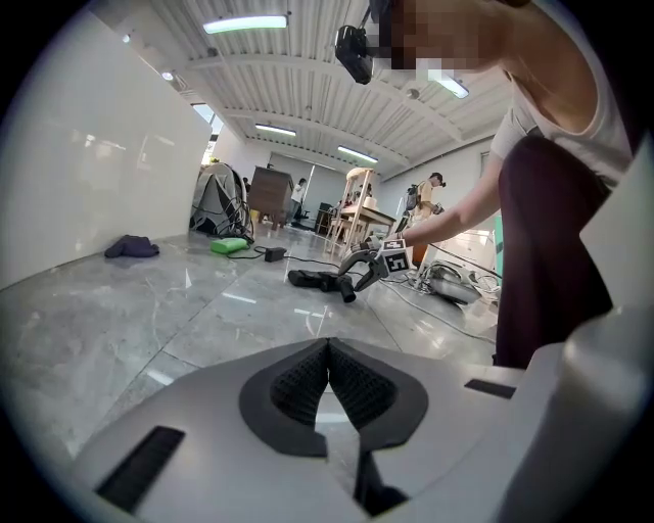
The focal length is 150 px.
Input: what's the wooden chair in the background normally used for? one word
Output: sitting
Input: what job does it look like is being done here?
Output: picking up things off the floor
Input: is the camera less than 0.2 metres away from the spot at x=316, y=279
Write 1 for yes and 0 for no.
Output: 0
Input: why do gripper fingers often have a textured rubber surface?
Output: more friction, less slipping
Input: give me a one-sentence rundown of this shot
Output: A person wearing head-mounted gear leans down with a gripper near a dark item on a shiny tiled floor, with cables, a bag, furniture and other people further back.
